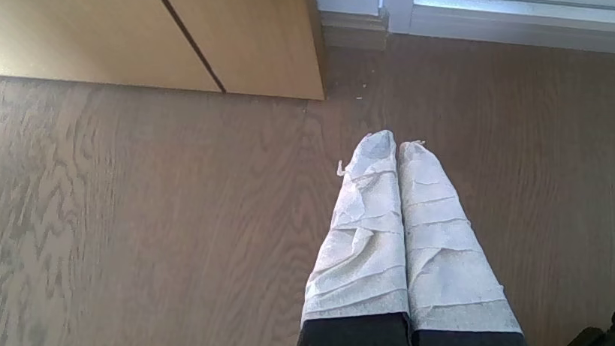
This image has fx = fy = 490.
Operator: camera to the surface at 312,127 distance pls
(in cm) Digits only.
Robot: 75.9
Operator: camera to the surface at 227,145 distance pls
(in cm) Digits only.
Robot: 76.4
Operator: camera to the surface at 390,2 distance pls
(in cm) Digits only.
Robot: 70.7
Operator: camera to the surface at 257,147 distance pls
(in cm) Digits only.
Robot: 75.9
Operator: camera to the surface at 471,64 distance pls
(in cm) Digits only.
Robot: 76.1
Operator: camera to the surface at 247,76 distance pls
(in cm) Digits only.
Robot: 70.6
